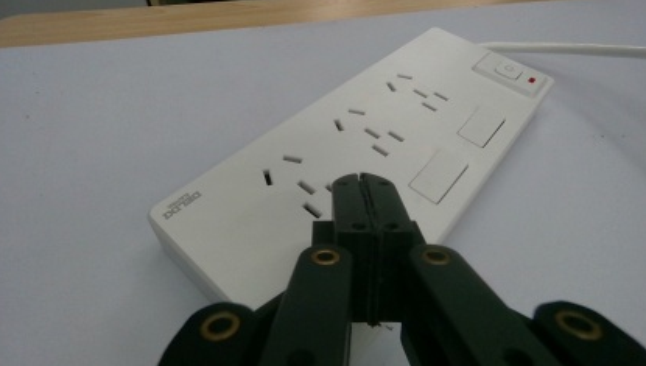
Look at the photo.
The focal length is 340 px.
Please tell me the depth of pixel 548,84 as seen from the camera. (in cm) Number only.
19

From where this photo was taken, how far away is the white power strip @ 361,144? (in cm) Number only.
15

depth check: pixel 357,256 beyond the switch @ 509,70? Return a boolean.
False

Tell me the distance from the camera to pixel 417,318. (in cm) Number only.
7

